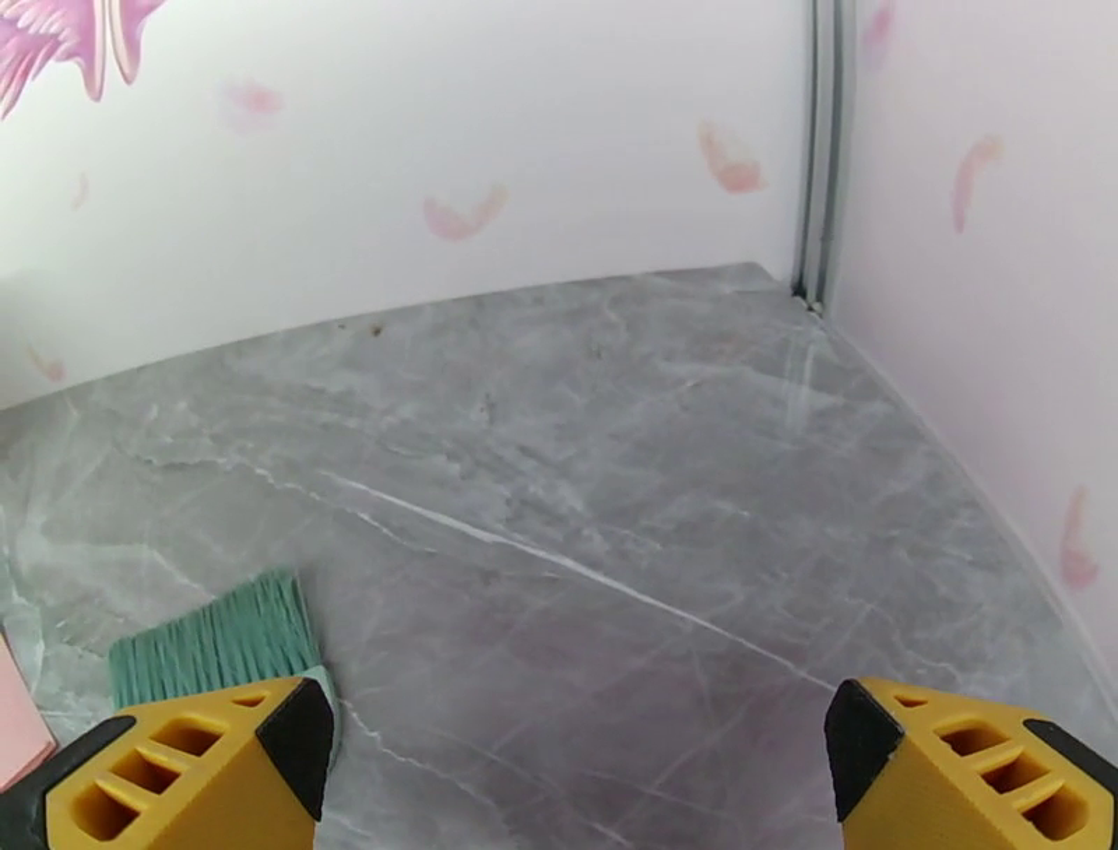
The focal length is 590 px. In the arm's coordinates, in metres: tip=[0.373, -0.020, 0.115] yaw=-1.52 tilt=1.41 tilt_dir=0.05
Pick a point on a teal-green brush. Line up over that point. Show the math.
Teal-green brush: pixel (253, 635)
Going straight down, the gripper lands at: (598, 846)
Offset right in the picture ≈ -0.152 m
Offset up in the picture ≈ 0.082 m
Picture right, in the arm's axes = (cos(yaw), sin(yaw)) = (cos(-1.52), sin(-1.52)) = (0.051, -0.999)
Picture up, in the arm's axes = (-sin(yaw), cos(yaw)) = (0.999, 0.051)
Move = offset right × picture right + offset up × picture up = -0.152 × (0.051, -0.999) + 0.082 × (0.999, 0.051) = (0.074, 0.156) m
Goal = tip + move = (0.373, -0.020) + (0.074, 0.156) = (0.447, 0.136) m
Distance to move = √(0.074² + 0.156²) = 0.173 m
Lined up before moving (within 0.02 m)? 0.173 ≥ 0.02, so no
